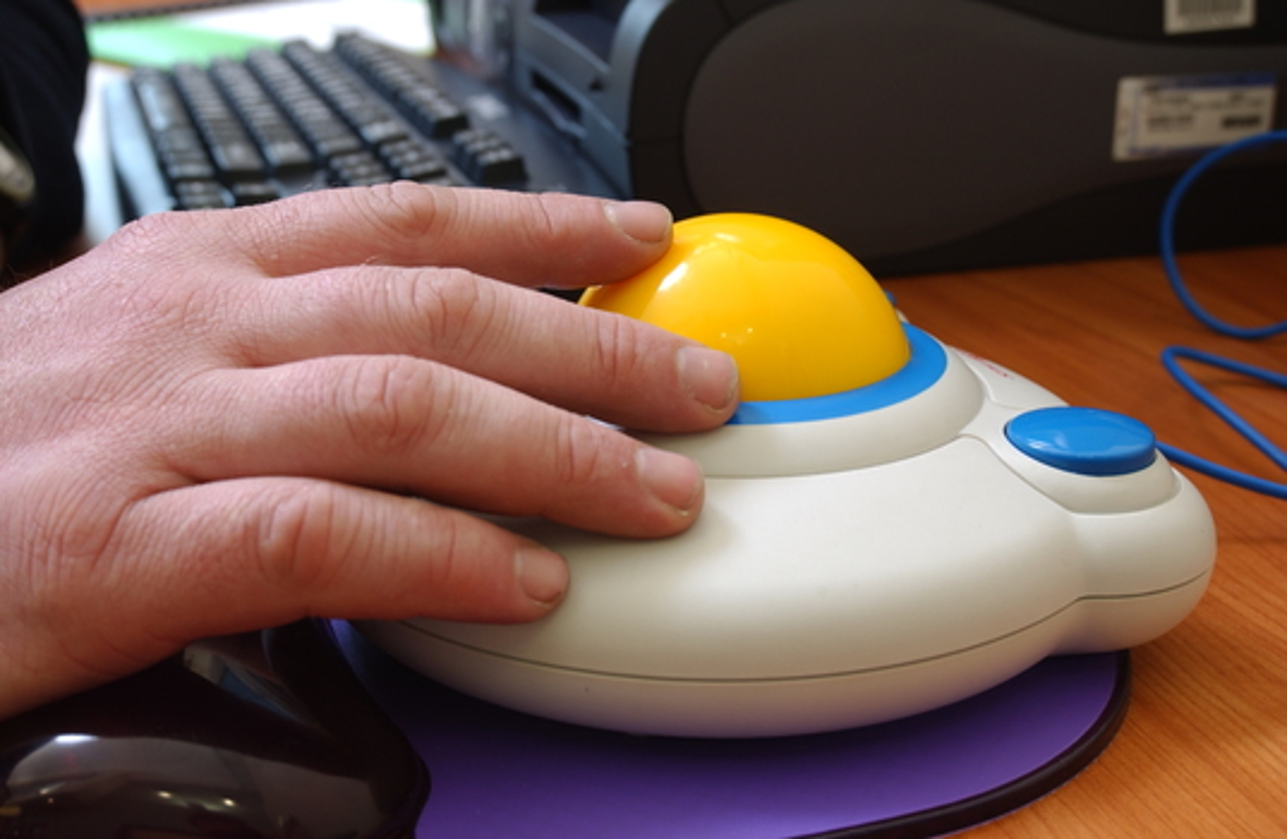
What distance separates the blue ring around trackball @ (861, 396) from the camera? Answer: The camera is 0.414 m from the blue ring around trackball @ (861, 396).
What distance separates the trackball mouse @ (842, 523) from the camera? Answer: The camera is 0.386 m from the trackball mouse @ (842, 523).
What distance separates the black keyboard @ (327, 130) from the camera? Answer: The camera is 0.651 m from the black keyboard @ (327, 130).
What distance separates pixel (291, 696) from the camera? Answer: The camera is 0.383 m from pixel (291, 696).
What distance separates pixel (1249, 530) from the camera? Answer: The camera is 0.454 m from pixel (1249, 530).
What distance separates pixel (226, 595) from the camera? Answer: The camera is 0.373 m from pixel (226, 595).
